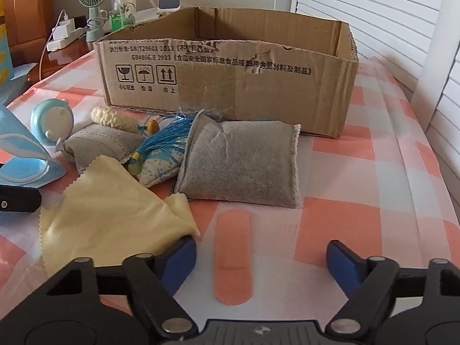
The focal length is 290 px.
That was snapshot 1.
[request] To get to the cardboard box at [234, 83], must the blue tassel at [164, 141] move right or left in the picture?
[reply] right
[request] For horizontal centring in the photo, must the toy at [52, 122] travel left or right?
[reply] right
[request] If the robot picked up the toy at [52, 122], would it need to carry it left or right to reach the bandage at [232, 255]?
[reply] right
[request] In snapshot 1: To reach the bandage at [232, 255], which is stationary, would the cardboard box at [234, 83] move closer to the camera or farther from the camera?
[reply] closer
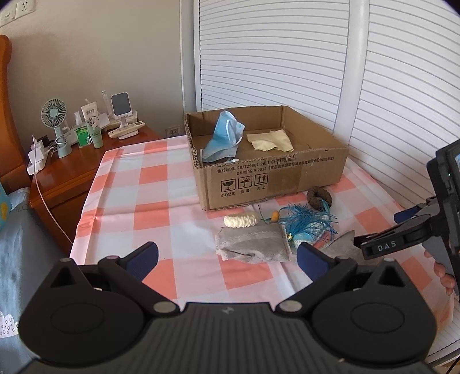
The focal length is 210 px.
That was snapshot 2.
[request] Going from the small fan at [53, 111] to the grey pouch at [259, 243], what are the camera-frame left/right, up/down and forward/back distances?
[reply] 633 mm to the right, 340 mm down, 268 mm back
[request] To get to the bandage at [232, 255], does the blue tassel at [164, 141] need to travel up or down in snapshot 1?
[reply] down
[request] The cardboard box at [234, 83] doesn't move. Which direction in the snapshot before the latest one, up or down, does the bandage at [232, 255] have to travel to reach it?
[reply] up
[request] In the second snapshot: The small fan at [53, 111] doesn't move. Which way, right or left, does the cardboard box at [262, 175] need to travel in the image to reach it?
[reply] left
